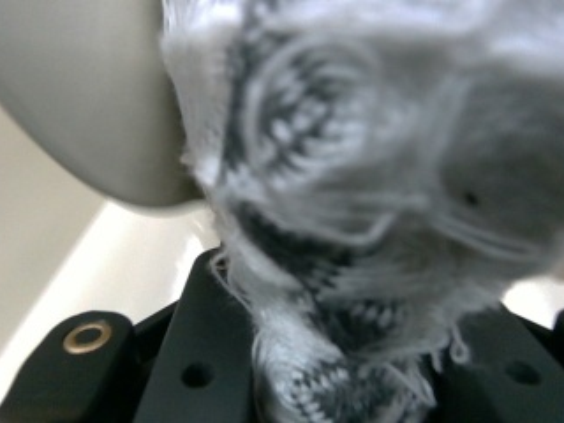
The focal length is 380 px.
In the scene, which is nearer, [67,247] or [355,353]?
[355,353]

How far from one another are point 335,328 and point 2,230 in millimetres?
175

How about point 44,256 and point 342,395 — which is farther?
point 44,256

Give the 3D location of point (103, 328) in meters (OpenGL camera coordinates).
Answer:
(-0.032, -0.021, -0.069)

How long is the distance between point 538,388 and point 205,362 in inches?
1.92

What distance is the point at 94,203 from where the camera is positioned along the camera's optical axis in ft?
0.572

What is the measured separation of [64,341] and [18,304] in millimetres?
110

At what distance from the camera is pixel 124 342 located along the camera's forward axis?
0.215 ft

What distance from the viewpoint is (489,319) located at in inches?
2.58

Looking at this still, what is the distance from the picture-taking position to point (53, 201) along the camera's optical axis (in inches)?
6.97

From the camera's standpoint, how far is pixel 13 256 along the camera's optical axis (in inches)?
6.42

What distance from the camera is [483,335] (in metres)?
0.063

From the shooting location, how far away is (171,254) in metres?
0.157

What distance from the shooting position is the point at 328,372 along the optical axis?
0.062 metres

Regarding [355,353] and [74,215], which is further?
[74,215]

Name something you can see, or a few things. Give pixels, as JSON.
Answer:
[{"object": "grey-and-white knitted cloth", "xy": [400, 203]}]

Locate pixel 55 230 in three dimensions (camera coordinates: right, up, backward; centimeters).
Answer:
(-10.0, -0.8, -16.8)
